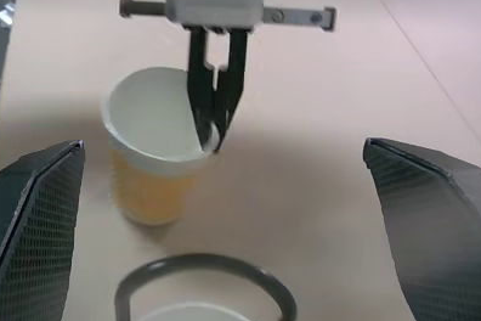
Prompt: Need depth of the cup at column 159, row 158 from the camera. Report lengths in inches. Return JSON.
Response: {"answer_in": 10.1}

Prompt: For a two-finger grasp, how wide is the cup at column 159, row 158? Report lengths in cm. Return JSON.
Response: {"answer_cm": 6.1}

